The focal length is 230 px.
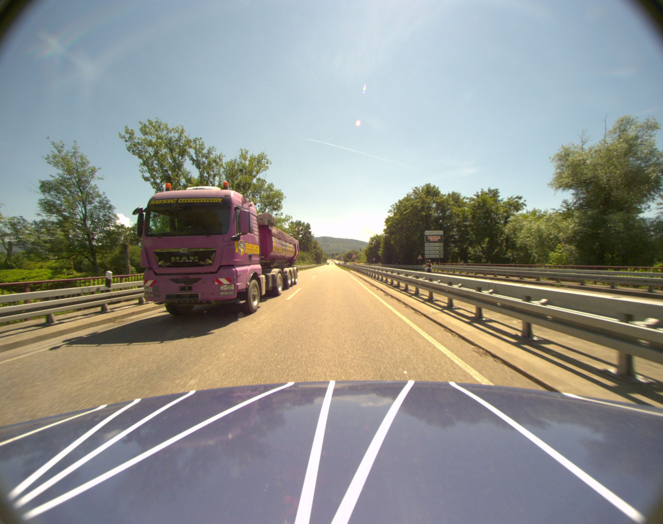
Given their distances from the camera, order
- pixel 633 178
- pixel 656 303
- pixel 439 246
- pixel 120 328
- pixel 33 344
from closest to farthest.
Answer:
pixel 33 344 < pixel 120 328 < pixel 656 303 < pixel 633 178 < pixel 439 246

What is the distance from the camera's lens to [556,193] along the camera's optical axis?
29.9 metres

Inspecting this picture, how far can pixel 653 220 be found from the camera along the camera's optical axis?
22.3 metres

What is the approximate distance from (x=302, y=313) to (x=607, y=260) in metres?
39.7

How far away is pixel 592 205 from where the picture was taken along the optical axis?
78.4ft

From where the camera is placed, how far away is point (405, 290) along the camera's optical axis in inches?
419

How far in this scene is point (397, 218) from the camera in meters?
47.2

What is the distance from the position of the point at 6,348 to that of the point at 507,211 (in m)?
40.2

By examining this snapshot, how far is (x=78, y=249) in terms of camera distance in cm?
3814

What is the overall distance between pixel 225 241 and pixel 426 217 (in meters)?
35.9

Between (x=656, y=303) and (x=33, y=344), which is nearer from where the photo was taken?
(x=33, y=344)

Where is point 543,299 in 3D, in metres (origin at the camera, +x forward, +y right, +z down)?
(10.07, 9.14, 1.51)

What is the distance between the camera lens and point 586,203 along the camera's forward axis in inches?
1014

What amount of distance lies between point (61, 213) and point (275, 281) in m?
49.3

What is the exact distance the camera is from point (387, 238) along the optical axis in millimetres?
62125

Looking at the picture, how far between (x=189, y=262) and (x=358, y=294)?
766 centimetres

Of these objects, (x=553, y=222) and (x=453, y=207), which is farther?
(x=453, y=207)

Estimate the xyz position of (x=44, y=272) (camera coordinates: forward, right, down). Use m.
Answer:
(50.72, -62.87, 1.78)

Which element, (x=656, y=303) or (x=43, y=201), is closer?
(x=656, y=303)

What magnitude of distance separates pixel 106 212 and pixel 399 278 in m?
55.1

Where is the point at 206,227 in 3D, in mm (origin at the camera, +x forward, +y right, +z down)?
(7956, -4328, -1272)

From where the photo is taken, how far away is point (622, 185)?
855 inches

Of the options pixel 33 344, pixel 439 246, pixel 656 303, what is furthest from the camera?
pixel 439 246
